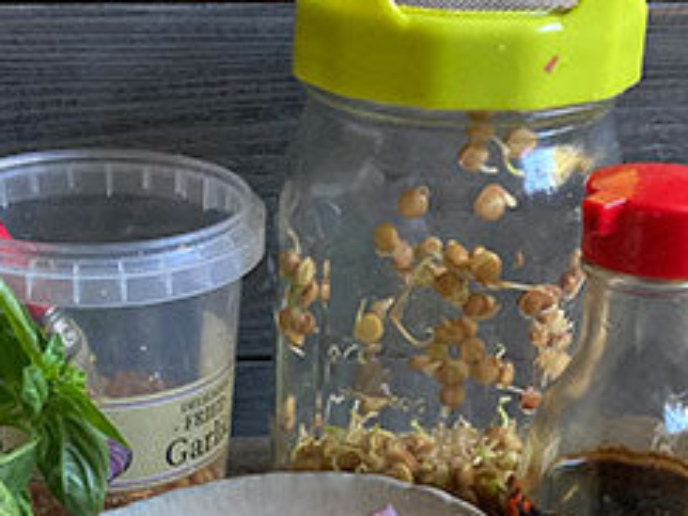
**Question:** From this vantage point, how far off is the plastic tub container?
**Answer:** 662 millimetres.

**Question:** What's the depth to the red bottle cap?
**Answer:** 582 millimetres.

